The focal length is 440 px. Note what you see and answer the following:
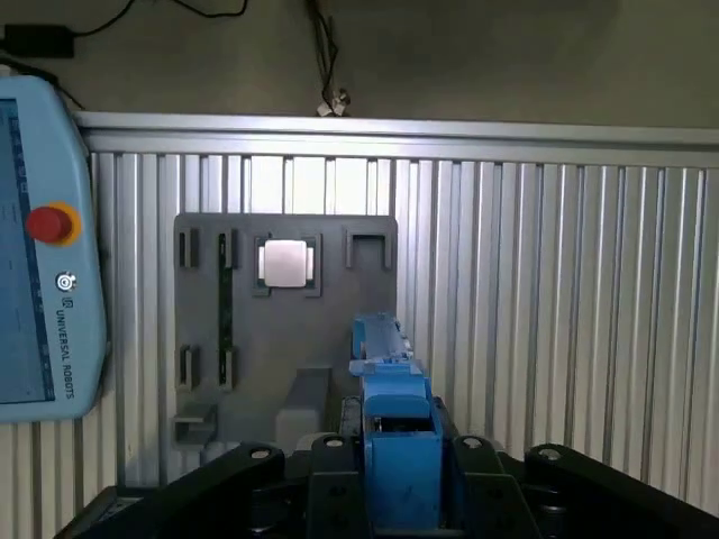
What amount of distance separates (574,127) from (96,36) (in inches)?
52.27

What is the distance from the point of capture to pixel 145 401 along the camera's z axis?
16.53 inches

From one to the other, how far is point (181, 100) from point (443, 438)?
1.336 m

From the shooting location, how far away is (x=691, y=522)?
7.7cm

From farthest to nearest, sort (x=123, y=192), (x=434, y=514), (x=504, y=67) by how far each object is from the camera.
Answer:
(x=504, y=67) → (x=123, y=192) → (x=434, y=514)

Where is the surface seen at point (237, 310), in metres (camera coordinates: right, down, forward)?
(-0.113, 0.033, 0.411)

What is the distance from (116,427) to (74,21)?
4.184ft

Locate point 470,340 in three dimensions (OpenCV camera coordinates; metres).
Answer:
(0.107, 0.064, 0.426)

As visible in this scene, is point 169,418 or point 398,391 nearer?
point 398,391

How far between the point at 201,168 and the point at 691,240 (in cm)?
47.8

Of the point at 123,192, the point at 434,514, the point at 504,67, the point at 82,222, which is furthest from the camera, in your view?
the point at 504,67

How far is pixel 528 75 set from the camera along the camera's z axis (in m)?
1.232

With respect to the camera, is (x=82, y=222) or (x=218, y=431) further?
(x=218, y=431)

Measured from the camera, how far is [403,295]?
42.2 cm

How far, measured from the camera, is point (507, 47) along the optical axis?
1228 mm

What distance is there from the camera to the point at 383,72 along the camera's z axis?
1222 mm

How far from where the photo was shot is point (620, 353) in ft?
1.407

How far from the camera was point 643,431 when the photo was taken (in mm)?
434

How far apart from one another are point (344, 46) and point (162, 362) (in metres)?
1.084

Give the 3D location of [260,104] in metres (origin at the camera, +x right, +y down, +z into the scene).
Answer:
(-0.276, -0.474, 1.230)

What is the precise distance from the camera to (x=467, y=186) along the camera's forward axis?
1.372ft

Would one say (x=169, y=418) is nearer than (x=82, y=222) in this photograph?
No

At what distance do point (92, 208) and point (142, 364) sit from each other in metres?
0.150
